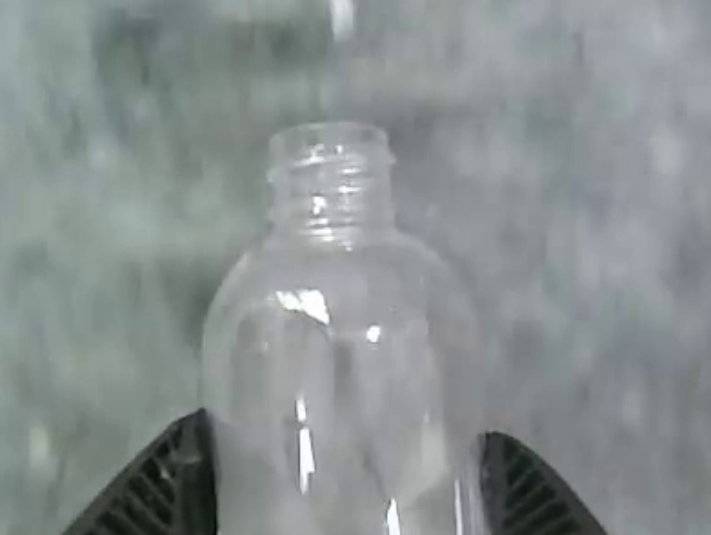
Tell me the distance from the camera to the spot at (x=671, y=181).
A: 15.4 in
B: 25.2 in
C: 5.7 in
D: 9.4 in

C

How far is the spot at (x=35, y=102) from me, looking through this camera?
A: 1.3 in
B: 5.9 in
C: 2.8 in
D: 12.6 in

B

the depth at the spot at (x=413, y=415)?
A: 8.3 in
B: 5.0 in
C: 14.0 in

B

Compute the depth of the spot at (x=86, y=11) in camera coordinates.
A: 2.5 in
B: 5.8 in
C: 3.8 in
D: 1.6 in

B

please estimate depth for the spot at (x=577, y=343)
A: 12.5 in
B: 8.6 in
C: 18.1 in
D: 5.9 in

D

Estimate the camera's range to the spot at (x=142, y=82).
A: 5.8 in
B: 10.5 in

A

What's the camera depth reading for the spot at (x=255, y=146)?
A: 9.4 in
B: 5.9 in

B

